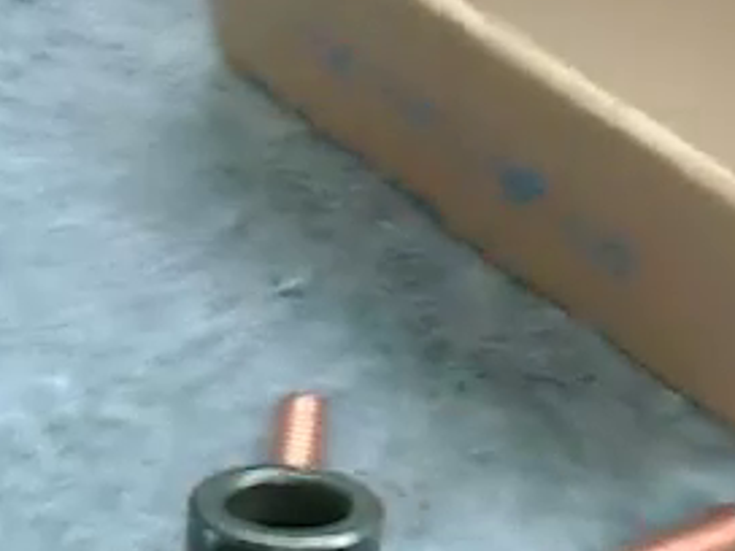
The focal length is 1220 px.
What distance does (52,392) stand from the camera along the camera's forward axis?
23.2 centimetres

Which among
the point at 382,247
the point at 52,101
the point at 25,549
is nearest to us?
the point at 25,549

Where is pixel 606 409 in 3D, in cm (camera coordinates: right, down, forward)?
(4.6, 2.6, 23.2)

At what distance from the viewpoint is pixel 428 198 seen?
25.8 centimetres

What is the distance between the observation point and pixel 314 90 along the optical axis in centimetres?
26.6

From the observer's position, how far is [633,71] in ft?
0.94

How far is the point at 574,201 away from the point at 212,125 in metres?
0.10

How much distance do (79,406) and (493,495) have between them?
8.0 centimetres

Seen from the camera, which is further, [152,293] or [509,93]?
[152,293]

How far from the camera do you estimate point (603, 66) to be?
0.29 metres

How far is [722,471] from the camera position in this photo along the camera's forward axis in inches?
8.78

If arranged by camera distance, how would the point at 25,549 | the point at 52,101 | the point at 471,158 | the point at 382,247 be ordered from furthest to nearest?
the point at 52,101 > the point at 382,247 > the point at 471,158 > the point at 25,549

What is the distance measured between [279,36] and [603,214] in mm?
86

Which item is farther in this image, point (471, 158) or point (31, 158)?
point (31, 158)

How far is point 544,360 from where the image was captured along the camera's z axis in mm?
239

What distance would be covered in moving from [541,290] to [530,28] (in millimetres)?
80

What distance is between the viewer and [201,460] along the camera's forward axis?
22.3 cm

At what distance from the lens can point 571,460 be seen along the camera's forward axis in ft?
0.74

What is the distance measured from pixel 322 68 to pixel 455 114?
0.04 m

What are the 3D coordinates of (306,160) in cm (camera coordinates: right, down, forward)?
(-1.4, -2.5, 27.3)

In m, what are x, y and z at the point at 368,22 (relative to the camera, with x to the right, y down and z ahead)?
(0.000, -0.048, 0.237)

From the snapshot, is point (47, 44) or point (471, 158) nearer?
point (471, 158)

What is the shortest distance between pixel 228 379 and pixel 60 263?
0.153ft
